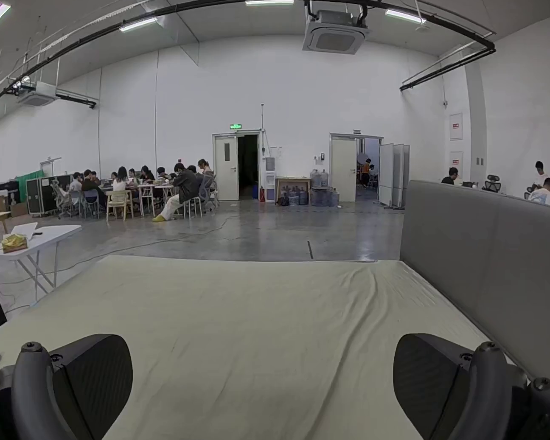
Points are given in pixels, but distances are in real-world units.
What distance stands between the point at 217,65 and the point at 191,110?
5.604ft

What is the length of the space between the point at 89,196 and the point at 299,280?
595.9cm

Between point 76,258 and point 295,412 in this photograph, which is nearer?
point 295,412

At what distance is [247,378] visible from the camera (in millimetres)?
570

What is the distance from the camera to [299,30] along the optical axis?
6.07 meters

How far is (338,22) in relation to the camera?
2926mm

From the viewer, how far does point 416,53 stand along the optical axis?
248.89 inches

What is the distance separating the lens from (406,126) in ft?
23.06

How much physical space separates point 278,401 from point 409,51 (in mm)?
9889

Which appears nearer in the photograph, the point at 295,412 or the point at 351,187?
the point at 295,412

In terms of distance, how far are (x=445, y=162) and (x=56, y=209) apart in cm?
1351.8

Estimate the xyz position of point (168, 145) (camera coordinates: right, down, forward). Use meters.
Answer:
(-3.486, -2.471, 7.215)

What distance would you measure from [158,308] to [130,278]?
15.04 inches

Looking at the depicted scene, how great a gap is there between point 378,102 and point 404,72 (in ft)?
5.45

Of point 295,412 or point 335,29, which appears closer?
point 295,412

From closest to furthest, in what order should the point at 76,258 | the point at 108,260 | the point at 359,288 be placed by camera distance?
the point at 359,288 → the point at 108,260 → the point at 76,258

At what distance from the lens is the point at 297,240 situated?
3675 millimetres

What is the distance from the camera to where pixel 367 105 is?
6932 millimetres

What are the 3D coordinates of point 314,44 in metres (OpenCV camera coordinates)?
(0.749, -3.175, 3.609)

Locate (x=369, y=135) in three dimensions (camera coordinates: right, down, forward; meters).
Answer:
(3.076, -2.722, 7.155)

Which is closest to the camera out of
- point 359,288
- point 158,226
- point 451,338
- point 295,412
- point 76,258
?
point 295,412

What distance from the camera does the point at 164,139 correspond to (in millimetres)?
7160

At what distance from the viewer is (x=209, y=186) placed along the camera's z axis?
5666 millimetres
